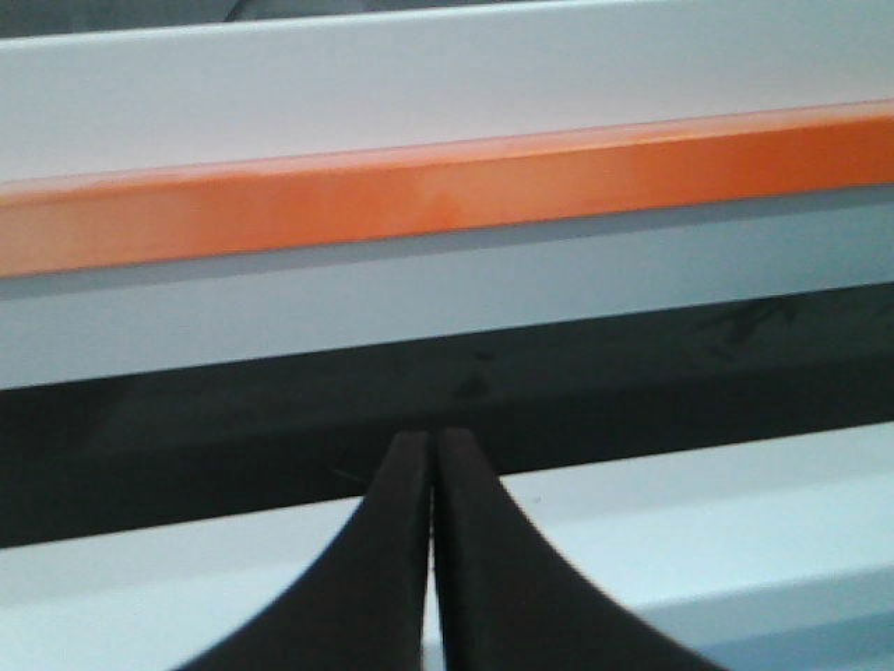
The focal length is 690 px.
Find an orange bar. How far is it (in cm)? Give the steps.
Pixel: (421, 196)
Opposite edges: (442, 145), (451, 231)
Span in pixels = sqrt((451 - 442)^2 + (231 - 145)^2) = 86 px
Actual span ≈ 2.6 cm
Depth = focal length * actual span / span in pixels = 690 * 2.6 / 86 = 20.9 cm
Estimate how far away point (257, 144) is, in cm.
20.6
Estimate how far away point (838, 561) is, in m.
0.211
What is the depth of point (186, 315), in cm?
21.8
